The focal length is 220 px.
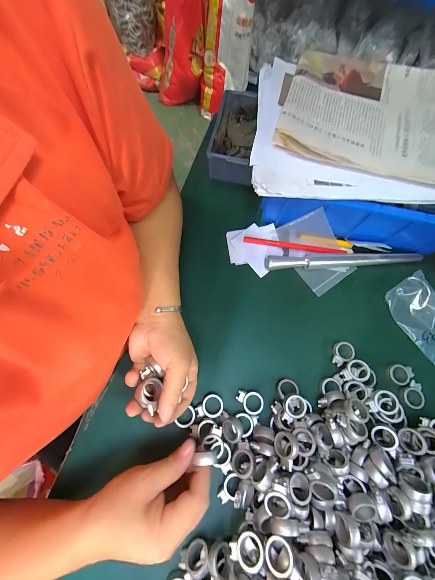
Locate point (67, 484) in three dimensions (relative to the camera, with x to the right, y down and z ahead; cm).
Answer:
(-17.0, 22.0, 25.1)

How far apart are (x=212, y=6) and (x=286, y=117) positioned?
240.7 cm

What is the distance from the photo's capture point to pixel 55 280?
0.143 m

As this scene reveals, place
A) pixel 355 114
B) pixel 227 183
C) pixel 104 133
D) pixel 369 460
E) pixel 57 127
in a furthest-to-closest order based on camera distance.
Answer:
pixel 227 183 > pixel 355 114 > pixel 369 460 > pixel 104 133 > pixel 57 127

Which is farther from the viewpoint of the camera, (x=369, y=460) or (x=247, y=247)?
(x=247, y=247)

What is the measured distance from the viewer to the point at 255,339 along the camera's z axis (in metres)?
0.316

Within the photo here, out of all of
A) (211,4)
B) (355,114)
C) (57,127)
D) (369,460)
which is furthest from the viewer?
(211,4)

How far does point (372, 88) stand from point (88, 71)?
0.375 m

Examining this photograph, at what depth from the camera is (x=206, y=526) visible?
245 mm

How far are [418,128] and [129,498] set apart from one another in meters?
0.511

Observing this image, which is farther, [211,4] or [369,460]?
[211,4]

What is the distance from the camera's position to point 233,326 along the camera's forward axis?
32.1cm

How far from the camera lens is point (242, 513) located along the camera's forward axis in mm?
246

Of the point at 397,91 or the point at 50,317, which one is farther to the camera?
the point at 397,91

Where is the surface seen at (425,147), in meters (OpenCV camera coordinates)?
(0.258, -0.177, 0.275)

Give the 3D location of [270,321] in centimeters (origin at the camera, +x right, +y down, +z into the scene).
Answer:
(7.8, 4.6, 32.5)

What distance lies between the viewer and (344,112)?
28.9cm

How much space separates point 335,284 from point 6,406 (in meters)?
0.382

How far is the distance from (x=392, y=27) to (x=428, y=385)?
1711 millimetres

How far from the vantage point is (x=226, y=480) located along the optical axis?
0.251 metres

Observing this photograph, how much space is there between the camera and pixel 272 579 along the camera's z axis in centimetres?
19.5

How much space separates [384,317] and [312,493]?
0.793ft

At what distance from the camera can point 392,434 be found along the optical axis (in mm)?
254
